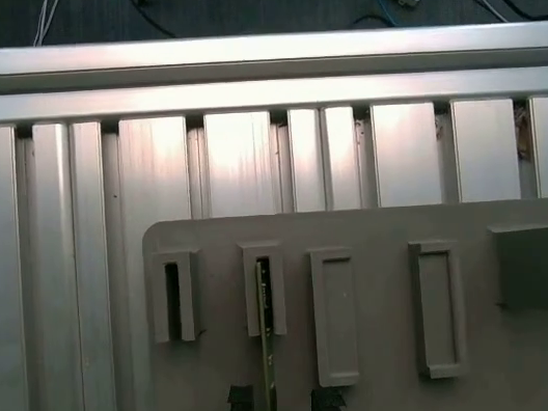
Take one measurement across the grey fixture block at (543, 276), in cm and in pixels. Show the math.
Actual span ~ 3.3 cm
Opposite edges: (542, 226), (545, 309)
Apparent span = sqrt((545 - 542)**2 + (309 - 226)**2) = 83 px
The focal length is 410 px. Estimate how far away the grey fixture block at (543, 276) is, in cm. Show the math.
Distance from the camera = focal length * actual span / apparent span = 410 * 3.3 / 83 = 16.3 cm
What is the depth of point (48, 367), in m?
0.188
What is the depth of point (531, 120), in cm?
19.9
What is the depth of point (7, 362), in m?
0.186
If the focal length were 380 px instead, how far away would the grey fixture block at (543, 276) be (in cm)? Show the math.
Distance from the camera = focal length * actual span / apparent span = 380 * 3.3 / 83 = 15.1 cm
